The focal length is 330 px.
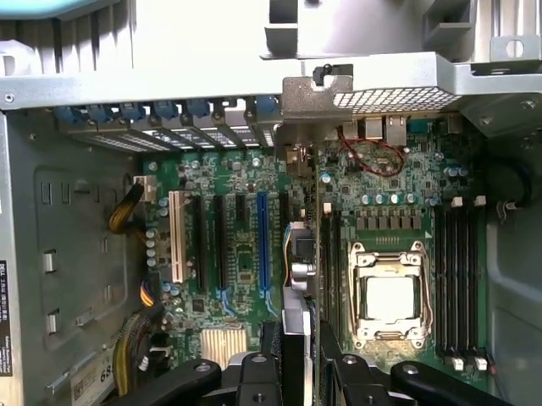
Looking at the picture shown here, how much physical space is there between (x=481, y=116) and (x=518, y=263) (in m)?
0.124

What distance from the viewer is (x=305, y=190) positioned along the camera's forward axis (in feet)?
1.035

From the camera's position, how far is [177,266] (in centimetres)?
31.1

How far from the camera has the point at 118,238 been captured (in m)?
0.290

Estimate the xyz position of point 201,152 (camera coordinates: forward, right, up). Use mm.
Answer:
(320, -66, 52)

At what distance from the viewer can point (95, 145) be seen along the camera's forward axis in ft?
0.847

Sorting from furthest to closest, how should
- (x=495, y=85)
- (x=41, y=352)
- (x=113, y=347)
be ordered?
(x=113, y=347) → (x=41, y=352) → (x=495, y=85)

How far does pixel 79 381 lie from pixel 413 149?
32.9cm

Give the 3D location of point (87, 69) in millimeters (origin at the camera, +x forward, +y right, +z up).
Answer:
(342, -190, 143)

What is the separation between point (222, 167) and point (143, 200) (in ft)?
0.257

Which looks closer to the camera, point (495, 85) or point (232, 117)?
point (495, 85)

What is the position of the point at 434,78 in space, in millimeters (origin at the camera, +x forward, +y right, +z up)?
(159, 79, 62)

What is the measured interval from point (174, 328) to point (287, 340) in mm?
240

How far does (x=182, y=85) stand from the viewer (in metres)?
0.166

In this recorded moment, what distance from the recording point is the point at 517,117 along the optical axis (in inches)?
8.24

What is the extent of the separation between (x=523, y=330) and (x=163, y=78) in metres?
0.317

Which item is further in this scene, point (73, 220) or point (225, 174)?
point (225, 174)

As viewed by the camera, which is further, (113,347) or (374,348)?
(374,348)

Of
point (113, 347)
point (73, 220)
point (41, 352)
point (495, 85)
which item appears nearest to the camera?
point (495, 85)

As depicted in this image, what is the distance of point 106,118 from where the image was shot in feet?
0.670

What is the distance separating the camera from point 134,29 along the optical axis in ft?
1.115

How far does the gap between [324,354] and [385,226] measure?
22.1 cm

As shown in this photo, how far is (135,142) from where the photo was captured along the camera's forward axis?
25.9 centimetres
